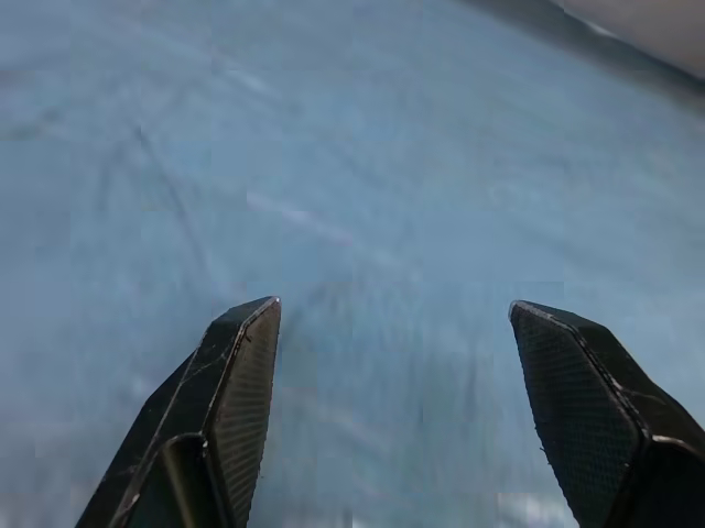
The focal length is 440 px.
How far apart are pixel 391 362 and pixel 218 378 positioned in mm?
69

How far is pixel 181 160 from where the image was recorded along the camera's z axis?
15.6 centimetres

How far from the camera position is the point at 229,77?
0.202 m

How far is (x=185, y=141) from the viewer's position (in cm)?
16.4

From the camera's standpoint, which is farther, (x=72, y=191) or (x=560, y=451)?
(x=72, y=191)

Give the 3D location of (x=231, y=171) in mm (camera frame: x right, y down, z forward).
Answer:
(-43, -35, 161)

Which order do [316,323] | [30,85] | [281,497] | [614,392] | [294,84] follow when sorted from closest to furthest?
[614,392], [281,497], [316,323], [30,85], [294,84]

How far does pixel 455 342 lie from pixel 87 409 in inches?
4.07

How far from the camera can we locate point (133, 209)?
13.5cm

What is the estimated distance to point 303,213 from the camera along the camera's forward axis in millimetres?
158

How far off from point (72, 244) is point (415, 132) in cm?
16.8

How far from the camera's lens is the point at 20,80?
15.6cm

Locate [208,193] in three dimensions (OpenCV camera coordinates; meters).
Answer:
(-0.048, -0.025, 0.149)

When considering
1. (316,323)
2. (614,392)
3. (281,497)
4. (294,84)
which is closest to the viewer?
(614,392)

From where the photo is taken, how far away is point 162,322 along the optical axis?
113 mm

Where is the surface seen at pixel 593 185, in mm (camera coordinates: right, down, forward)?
(145, -47, 255)

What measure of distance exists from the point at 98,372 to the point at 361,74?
0.698 feet

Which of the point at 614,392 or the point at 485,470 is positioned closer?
the point at 614,392

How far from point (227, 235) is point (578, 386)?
0.106m

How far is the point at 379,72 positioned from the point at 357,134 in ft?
0.260

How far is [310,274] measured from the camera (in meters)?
0.140

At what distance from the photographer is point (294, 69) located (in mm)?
228
